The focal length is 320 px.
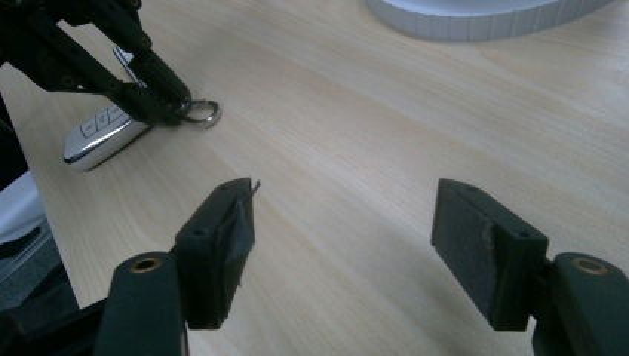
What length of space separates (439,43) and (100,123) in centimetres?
23.4

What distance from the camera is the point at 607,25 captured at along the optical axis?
0.523 feet

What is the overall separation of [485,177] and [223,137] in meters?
0.151

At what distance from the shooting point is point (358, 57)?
204mm

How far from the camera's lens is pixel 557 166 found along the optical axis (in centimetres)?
13.4

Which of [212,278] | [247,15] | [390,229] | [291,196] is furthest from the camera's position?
[247,15]

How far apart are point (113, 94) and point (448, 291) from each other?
7.98 inches

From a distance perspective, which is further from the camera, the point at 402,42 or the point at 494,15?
the point at 402,42

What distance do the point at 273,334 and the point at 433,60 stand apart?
166 mm

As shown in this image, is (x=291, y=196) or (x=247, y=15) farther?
(x=247, y=15)

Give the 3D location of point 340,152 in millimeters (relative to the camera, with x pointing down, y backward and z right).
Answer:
(-14, -172, 14)

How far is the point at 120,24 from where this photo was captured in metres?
0.188

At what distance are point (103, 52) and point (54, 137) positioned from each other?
0.344 ft

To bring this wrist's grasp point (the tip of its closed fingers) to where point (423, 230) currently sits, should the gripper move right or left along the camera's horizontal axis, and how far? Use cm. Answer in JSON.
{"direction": "right", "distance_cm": 3.8}

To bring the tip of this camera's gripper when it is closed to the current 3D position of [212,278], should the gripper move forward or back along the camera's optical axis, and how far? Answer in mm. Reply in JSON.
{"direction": "back", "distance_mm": 44}

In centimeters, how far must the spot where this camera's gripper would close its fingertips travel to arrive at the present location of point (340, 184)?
5.0

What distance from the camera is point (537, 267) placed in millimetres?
67

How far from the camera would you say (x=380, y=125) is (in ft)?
0.567

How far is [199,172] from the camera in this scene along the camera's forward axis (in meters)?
0.198

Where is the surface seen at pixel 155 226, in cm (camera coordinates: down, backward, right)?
(2.8, -18.8, -9.3)

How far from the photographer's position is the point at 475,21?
0.570 feet

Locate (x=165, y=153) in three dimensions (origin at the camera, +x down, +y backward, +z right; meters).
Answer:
(-0.016, -0.217, -0.100)

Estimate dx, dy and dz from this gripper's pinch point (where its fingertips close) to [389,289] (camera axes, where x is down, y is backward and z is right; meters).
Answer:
(0.039, -0.019, 0.022)

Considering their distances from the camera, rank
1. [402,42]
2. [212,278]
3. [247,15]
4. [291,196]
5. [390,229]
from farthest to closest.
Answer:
[247,15] → [402,42] → [291,196] → [390,229] → [212,278]

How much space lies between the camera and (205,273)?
6.8cm

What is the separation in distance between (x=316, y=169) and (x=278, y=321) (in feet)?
0.248
